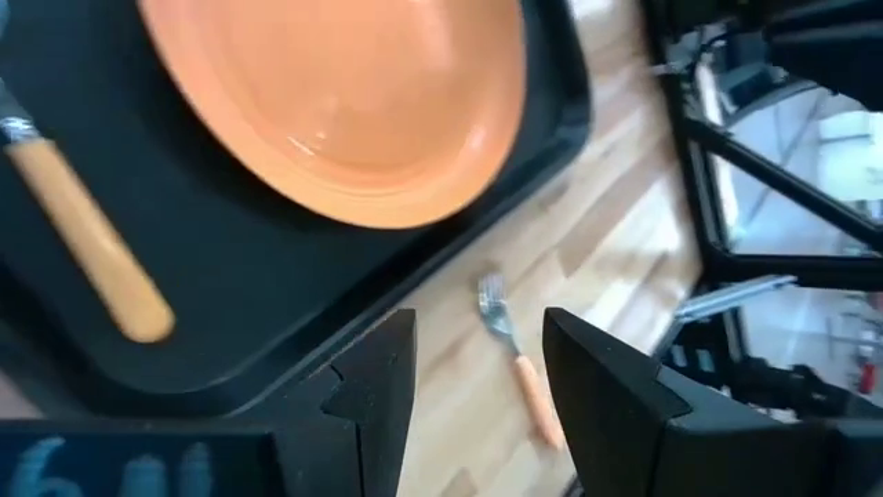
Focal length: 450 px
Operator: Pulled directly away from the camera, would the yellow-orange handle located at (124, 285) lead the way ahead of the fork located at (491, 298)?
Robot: No
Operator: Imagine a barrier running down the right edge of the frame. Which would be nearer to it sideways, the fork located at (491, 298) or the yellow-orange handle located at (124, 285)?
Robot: The fork
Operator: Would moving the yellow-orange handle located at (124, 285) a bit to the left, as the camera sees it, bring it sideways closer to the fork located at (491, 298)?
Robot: No
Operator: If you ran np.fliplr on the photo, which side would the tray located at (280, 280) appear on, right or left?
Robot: Right
